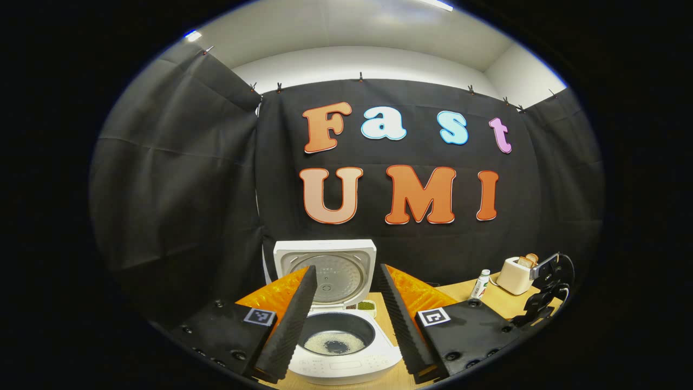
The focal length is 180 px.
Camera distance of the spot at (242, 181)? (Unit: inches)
~30.6 in.

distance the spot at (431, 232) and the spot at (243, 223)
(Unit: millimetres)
~954 mm.

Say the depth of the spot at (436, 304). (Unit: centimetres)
~7.3 cm.

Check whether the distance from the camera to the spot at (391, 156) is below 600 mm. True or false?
False.

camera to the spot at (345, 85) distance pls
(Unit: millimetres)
~888 mm.

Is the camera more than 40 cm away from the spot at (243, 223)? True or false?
True.

